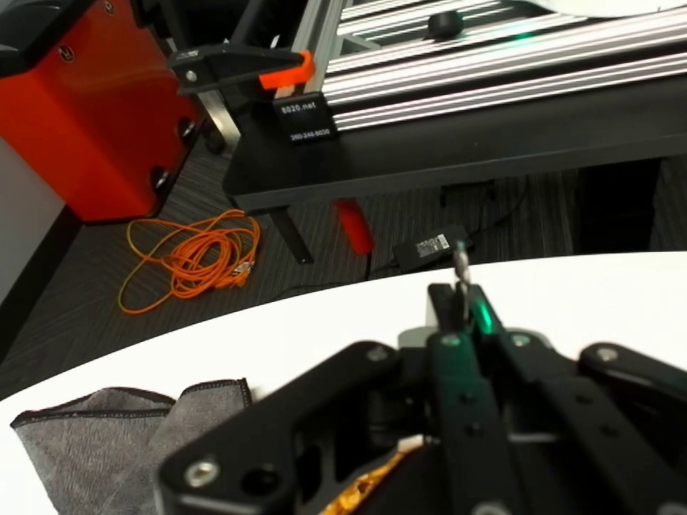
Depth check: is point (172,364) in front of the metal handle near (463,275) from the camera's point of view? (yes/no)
no
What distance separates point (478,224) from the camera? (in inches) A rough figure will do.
Depth: 56 inches.
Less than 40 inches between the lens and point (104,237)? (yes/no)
no
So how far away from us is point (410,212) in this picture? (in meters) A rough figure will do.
Its depth is about 1.53 meters.
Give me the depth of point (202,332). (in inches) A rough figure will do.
Looks like 17 inches.
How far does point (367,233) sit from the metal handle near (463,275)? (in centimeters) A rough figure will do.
Around 36 centimeters, point to point.
